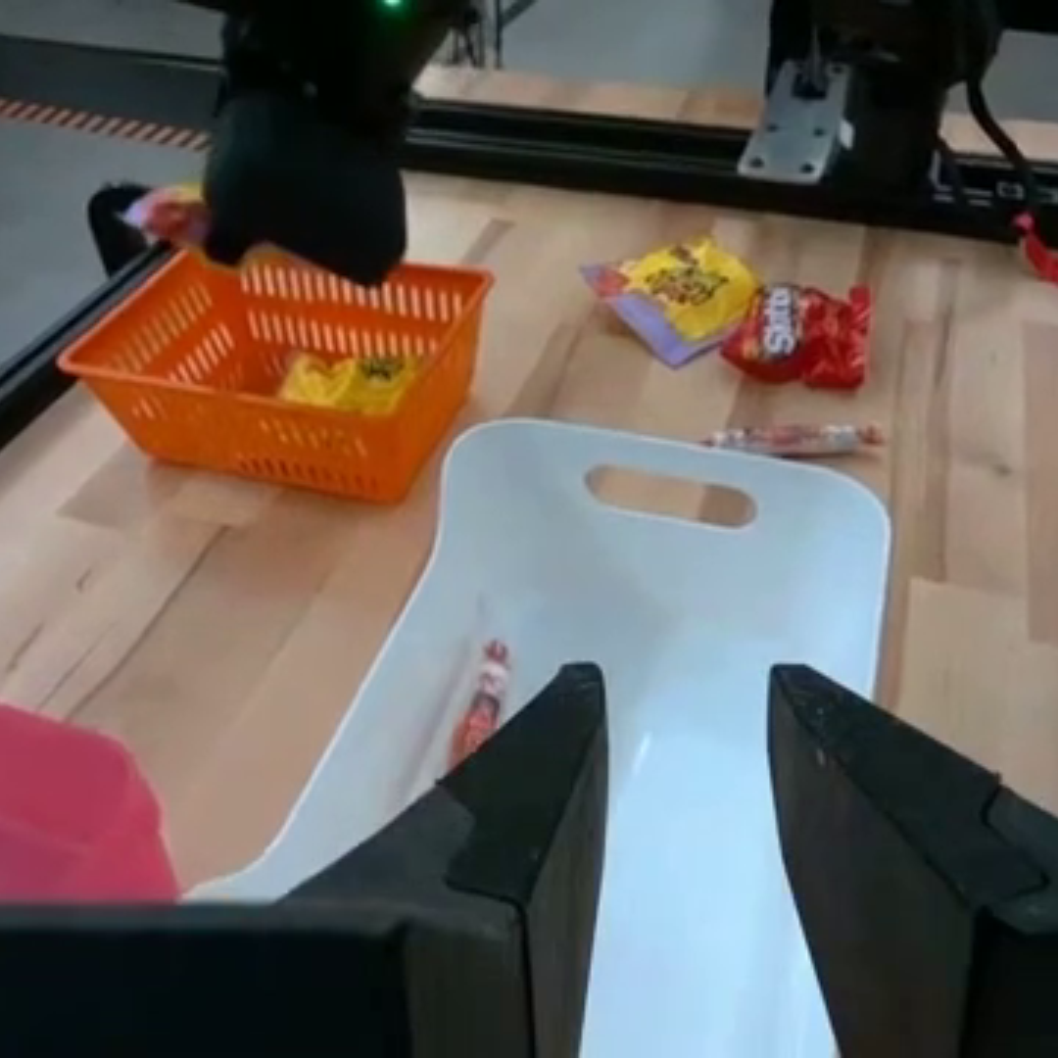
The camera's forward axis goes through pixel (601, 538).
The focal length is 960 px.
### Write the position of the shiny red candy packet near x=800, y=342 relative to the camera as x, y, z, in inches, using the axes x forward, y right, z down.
(17.8, 3.7, -3.6)

